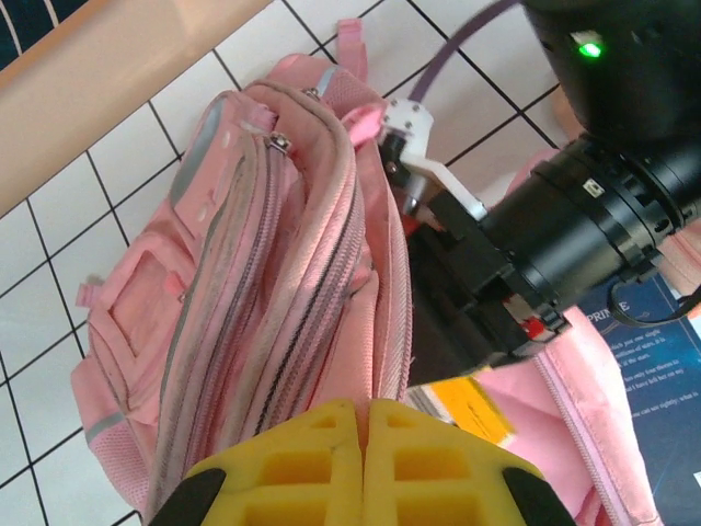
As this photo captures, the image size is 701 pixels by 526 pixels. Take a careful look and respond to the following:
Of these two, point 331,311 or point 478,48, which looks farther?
point 478,48

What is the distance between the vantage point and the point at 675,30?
114 millimetres

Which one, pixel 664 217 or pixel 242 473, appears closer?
pixel 242 473

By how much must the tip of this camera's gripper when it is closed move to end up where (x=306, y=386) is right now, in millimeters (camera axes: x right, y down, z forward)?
(-12, -4, 15)

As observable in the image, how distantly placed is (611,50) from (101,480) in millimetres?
511

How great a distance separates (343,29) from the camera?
463mm

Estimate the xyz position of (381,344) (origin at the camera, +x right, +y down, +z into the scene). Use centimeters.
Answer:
(0.8, 1.9, 10.5)

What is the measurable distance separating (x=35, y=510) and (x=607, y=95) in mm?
578

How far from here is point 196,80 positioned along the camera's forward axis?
0.504 m

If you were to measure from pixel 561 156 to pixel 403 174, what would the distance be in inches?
2.73

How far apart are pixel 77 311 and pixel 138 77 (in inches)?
10.90

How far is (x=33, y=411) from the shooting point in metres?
0.460

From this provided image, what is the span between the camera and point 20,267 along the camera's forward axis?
0.515m

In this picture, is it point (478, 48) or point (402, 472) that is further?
point (478, 48)

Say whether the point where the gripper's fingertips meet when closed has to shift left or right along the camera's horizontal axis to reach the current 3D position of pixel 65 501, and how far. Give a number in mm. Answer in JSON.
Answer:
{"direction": "left", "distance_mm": 282}

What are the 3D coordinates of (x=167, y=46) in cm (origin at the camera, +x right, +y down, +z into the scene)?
(-20.6, -24.9, 48.8)

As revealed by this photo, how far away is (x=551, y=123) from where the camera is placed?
37.8 cm

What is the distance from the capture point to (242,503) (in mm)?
57

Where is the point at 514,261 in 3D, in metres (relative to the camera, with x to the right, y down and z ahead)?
(0.065, -0.002, 0.168)

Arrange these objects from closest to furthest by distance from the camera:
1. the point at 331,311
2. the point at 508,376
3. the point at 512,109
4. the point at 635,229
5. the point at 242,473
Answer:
the point at 242,473 → the point at 331,311 → the point at 635,229 → the point at 508,376 → the point at 512,109

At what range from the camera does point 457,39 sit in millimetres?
416

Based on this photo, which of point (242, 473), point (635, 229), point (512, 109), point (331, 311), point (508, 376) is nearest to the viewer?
point (242, 473)

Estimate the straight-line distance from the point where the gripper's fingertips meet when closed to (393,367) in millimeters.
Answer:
18

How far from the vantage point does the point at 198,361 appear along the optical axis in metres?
0.120

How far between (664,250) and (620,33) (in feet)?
0.830

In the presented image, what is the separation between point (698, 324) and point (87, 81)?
0.619 meters

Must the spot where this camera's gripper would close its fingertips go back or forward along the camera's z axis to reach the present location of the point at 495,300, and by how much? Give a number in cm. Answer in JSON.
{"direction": "forward", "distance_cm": 8.1}
